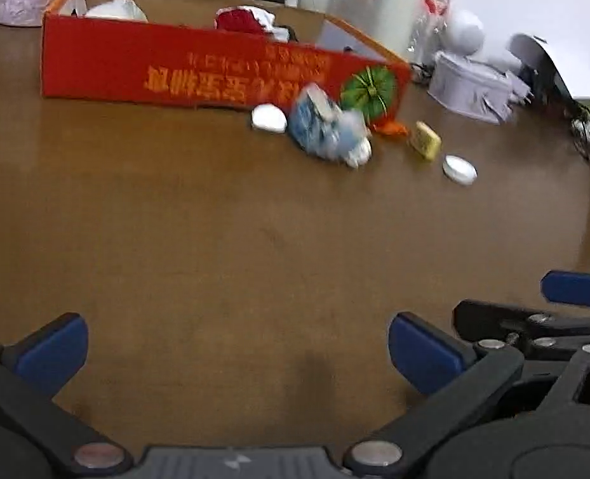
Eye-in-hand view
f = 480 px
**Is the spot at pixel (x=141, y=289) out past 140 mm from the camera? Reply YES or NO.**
YES

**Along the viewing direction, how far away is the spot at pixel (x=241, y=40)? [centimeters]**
35.0 cm

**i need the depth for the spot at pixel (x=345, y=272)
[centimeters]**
25.5 cm

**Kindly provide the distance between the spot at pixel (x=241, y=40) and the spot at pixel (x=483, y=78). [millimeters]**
382 mm

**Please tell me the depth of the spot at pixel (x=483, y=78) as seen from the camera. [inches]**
22.9 in

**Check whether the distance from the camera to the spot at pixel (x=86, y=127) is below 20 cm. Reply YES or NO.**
NO

